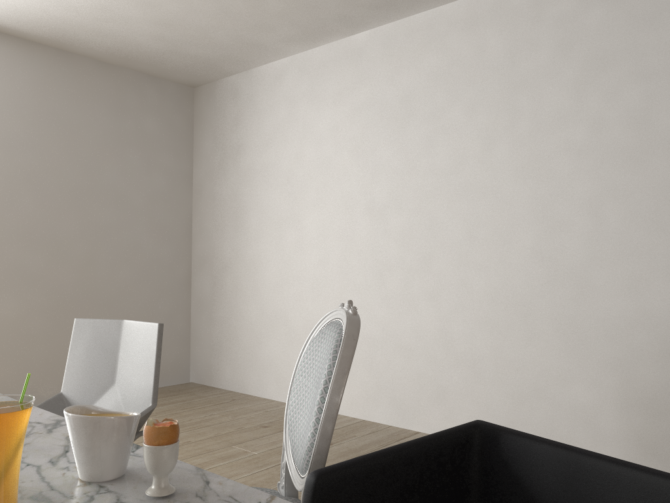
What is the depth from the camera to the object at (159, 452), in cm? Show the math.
Opposite edges: (161, 420), (161, 496)
True span across the line of sight ≈ 10.7 cm
Span in the image = 496 − 420 = 76 px
Focal length ≈ 580 px
Distance from the camera = focal length × true span / span in the image = 580 × 10.7 / 76 = 81.7 cm
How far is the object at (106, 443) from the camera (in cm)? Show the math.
Opposite edges: (93, 405), (93, 481)
True span across the line of sight ≈ 12.1 cm
Span in the image = 481 − 405 = 76 px
Distance from the camera = focal length × true span / span in the image = 580 × 12.1 / 76 = 92.3 cm
